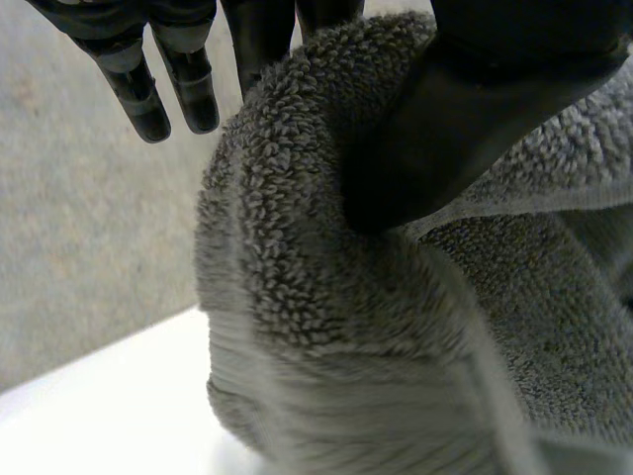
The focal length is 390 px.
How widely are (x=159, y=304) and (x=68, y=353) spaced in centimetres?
15.7

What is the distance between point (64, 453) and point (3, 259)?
33.8 cm

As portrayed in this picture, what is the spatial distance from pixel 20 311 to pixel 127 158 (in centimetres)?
28.8

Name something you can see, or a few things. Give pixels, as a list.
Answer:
- towel (327, 288)

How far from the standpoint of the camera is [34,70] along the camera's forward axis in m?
0.571

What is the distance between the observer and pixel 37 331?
608 mm

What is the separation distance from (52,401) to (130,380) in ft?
0.384

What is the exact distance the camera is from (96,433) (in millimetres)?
420

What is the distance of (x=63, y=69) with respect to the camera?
0.584 m

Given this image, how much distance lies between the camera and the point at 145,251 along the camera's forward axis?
25.81 inches

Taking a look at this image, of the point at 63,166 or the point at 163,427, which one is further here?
the point at 63,166

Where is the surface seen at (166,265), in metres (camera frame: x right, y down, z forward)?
(-0.261, 0.043, 0.670)

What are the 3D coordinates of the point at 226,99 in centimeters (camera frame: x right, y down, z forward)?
(-15.9, -24.8, 67.9)

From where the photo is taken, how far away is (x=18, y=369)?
1.982 ft

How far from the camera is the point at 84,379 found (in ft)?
1.812

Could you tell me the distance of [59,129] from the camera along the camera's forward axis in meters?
0.590
